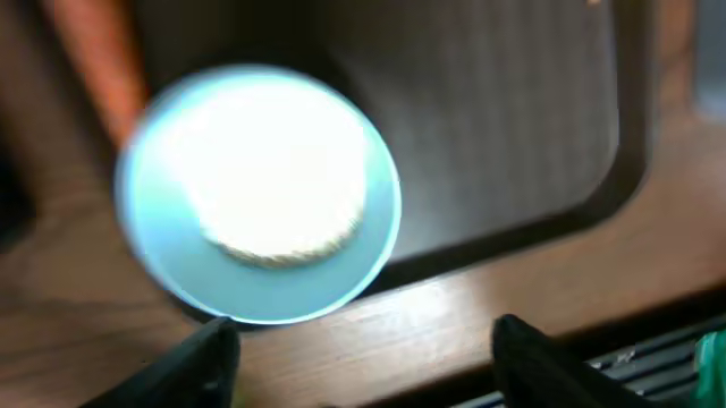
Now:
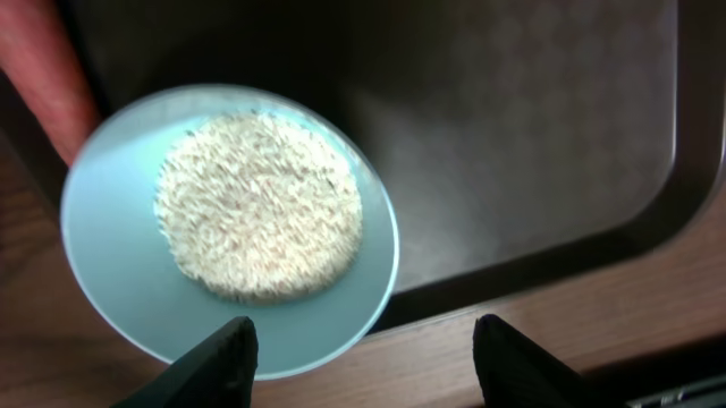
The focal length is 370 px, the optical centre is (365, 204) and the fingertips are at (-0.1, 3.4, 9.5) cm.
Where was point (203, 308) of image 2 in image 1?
[224, 269]
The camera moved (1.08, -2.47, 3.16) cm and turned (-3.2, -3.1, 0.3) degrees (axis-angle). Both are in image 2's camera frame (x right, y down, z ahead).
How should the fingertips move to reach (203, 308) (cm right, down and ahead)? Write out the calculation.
Match in image 1: (224, 269)
Lens distortion: small
Without the rotation = (224, 269) rotated by (3.2, 3.1, -0.3) degrees = (248, 248)
Shift in y = 248 - 308 = -60 px
Pixels from centre = 248 - 204 = 44 px
Depth = (focal length * move down - pixels from centre * move ahead) / shift = (370 * (-2.47) - 44 * 3.16) / (-60) = (-913.9 - 139.04) / (-60) = -1052.94 / (-60) = 17.5 cm
Right of the camera = (x - centre x) * depth / focal length = (203 - 365) * 17.5 / 370 = -7.7 cm
Down from the camera = (y - centre y) * depth / focal length = (308 - 204) * 17.5 / 370 = 4.9 cm
From the fingertips = (right, down, depth) - fingertips = (-7.7, 4.9, 17.5) - (-0.1, 3.4, 9.5) = (-7.6, 1.5, 8.0) cm
Between the fingers? no
